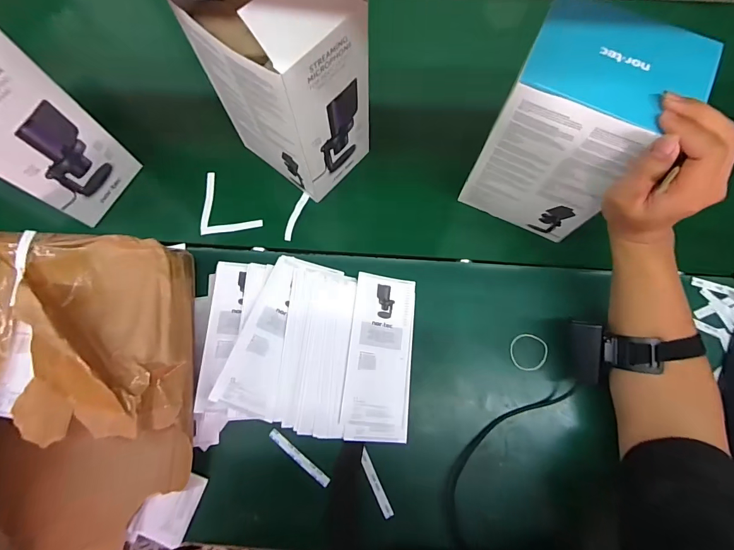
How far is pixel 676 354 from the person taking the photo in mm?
370

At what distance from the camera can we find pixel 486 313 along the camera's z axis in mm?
486

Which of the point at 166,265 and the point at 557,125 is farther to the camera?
the point at 166,265

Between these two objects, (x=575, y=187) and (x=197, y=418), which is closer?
(x=575, y=187)

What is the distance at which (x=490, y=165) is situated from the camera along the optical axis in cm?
42.6

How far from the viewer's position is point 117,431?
0.37m

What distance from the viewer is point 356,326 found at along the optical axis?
45.7cm

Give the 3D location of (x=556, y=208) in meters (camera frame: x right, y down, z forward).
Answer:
(0.227, -0.079, 0.443)

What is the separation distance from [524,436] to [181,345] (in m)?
0.41

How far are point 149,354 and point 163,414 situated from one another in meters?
0.06

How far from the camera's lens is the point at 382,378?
1.478 ft

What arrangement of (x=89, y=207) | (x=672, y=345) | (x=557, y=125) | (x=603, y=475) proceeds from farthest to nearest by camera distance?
(x=89, y=207)
(x=603, y=475)
(x=672, y=345)
(x=557, y=125)

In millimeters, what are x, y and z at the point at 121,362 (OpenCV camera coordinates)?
(-254, 91, 393)

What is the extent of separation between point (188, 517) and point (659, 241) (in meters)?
0.57

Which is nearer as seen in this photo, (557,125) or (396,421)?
(557,125)

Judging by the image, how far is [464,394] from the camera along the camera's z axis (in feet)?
1.51

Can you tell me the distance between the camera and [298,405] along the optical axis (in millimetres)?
430

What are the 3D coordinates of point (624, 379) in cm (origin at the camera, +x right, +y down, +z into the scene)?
(28.0, 11.3, 40.3)

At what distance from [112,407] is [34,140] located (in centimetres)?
30.9

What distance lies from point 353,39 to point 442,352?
1.183 ft

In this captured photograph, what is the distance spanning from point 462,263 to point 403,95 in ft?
1.24

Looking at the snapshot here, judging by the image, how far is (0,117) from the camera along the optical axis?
385mm

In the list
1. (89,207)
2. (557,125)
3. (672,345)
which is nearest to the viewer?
(557,125)
